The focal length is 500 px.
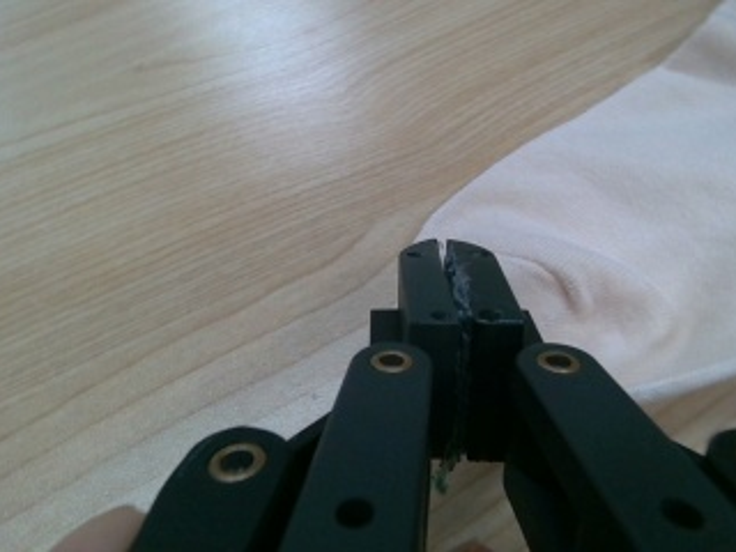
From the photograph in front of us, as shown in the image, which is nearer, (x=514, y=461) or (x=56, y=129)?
(x=514, y=461)

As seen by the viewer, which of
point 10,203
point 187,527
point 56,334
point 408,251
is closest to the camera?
point 187,527

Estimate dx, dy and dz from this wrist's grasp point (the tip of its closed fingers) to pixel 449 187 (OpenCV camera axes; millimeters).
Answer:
(6, -25, 20)

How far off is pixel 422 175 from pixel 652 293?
6.4cm

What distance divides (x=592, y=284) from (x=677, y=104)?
7.8 cm

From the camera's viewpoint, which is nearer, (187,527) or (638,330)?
(187,527)

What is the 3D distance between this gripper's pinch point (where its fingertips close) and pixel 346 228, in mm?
30

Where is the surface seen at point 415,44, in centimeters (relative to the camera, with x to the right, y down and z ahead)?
(1.5, -7.4, 16.0)

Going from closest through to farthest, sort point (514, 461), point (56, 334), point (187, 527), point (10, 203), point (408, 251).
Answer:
point (187, 527) < point (514, 461) < point (408, 251) < point (56, 334) < point (10, 203)

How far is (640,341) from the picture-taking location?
9.3 centimetres

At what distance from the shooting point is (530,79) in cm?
14.8

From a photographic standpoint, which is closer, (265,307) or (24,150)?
(265,307)

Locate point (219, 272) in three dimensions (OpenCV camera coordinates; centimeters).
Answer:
(-3.6, -0.1, 12.4)

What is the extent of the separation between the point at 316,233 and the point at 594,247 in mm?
66

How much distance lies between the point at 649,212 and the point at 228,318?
0.106 m

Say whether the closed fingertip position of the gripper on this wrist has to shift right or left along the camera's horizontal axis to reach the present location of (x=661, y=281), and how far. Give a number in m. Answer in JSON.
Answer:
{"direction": "right", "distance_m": 0.049}

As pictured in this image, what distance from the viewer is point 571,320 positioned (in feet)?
0.319

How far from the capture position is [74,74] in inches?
6.52

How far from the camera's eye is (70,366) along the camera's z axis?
0.379 ft

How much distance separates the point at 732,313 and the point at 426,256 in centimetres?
7.2

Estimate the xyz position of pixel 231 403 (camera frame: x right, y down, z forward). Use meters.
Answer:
(-0.029, 0.027, 0.108)

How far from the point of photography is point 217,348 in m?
0.114

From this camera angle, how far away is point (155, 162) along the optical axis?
0.144 m

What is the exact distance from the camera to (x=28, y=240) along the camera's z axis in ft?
0.440

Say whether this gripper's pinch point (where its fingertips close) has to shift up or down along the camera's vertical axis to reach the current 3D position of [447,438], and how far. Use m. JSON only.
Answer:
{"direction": "down", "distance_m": 0.024}

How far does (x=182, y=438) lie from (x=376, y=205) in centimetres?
7.0

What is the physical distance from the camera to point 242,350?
0.373ft
